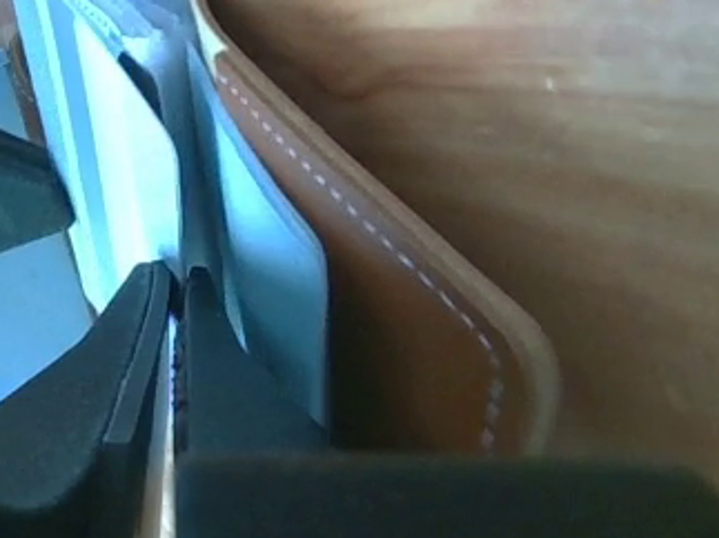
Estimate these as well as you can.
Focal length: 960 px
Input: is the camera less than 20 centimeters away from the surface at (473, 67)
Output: Yes.
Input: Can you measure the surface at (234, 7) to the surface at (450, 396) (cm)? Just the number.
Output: 6.6
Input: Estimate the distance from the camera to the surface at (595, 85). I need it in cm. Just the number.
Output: 8.2
